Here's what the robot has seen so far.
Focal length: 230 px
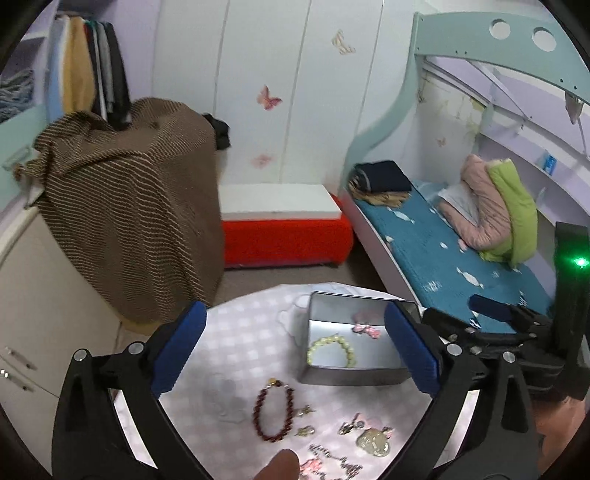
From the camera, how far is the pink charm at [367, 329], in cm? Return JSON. {"answer_cm": 28.9}
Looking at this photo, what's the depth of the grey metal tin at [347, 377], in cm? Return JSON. {"answer_cm": 20.2}
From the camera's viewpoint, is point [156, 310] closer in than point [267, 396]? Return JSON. {"answer": false}
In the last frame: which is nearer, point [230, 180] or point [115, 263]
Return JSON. {"answer": "point [115, 263]"}
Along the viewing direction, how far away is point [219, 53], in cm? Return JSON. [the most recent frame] {"answer_cm": 77.2}
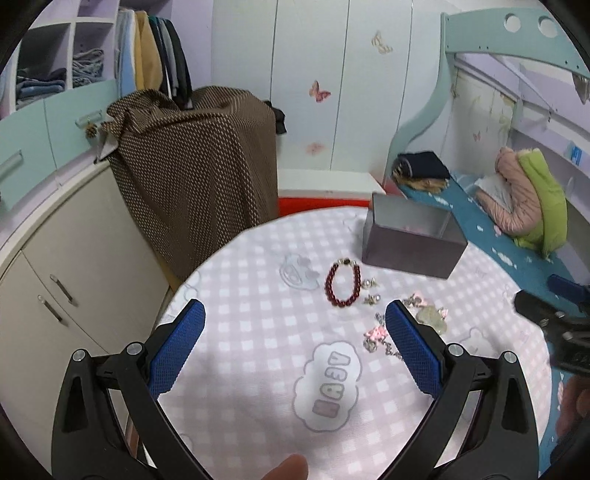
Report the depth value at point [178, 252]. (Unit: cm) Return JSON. {"answer_cm": 80.4}
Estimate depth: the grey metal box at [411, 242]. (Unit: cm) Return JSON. {"answer_cm": 26.0}
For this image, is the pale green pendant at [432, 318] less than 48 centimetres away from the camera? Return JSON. {"answer": true}
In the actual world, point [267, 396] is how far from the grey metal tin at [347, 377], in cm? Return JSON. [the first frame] {"answer_cm": 9.3}
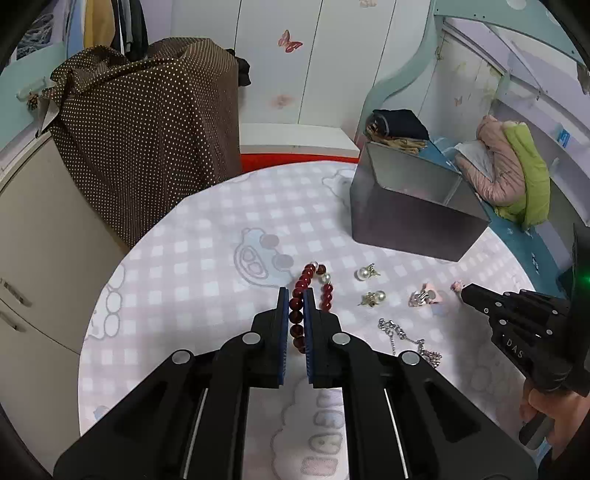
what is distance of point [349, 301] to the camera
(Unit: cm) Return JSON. {"answer_cm": 17.4}
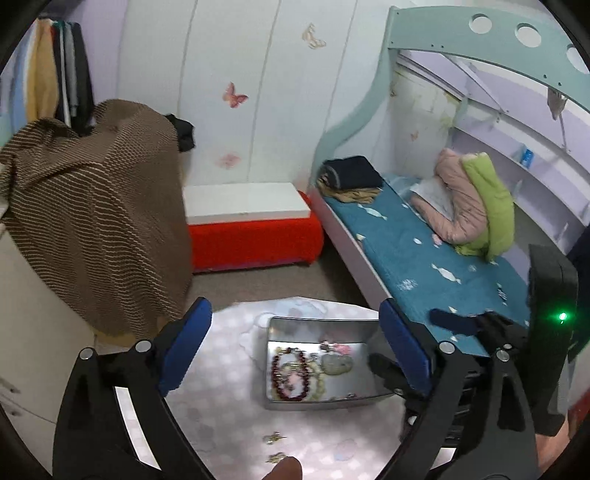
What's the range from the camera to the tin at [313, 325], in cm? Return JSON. {"answer_cm": 23.9}
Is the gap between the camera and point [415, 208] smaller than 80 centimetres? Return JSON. {"answer": false}
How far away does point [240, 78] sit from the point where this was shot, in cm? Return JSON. {"answer_cm": 86.7}
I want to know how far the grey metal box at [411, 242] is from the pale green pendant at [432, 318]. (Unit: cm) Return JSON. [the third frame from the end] {"answer_cm": 10.0}
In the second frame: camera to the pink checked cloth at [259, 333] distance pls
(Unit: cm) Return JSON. {"answer_cm": 21.9}
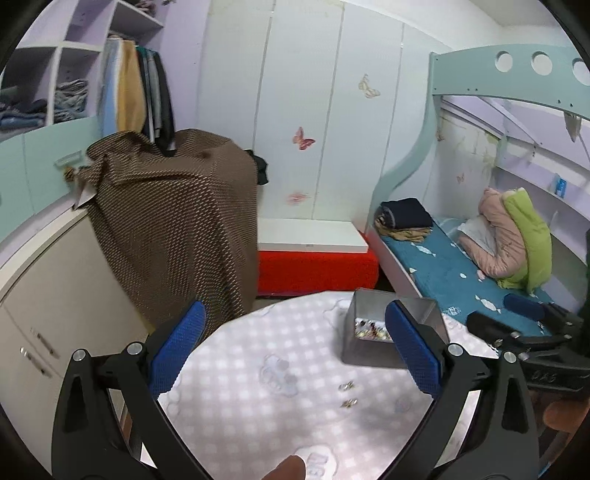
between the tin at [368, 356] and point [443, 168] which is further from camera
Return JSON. {"answer": "point [443, 168]"}
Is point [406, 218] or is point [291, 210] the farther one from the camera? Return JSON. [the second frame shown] {"answer": "point [291, 210]"}
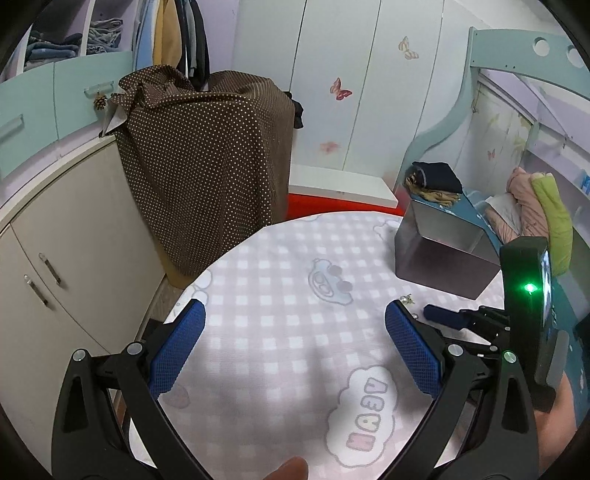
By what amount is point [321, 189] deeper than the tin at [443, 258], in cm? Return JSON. {"answer_cm": 88.4}
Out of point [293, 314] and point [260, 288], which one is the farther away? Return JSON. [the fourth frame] {"answer": "point [260, 288]"}
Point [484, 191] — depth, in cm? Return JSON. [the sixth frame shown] {"answer_cm": 129.6}
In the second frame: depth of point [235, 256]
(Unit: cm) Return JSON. {"answer_cm": 30.6}
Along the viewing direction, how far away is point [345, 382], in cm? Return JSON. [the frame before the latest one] {"answer_cm": 24.9}
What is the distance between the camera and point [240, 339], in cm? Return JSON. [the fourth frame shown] {"answer_cm": 26.4}
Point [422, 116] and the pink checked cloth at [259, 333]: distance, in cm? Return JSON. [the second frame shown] {"answer_cm": 150.8}
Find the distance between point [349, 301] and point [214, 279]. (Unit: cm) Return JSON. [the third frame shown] {"answer_cm": 10.9}
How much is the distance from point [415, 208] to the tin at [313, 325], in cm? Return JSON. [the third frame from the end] {"answer_cm": 127.4}
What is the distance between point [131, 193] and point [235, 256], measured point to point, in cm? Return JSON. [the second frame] {"answer_cm": 62.4}
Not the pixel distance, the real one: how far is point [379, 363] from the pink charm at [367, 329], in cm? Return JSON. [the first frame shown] {"answer_cm": 5.3}
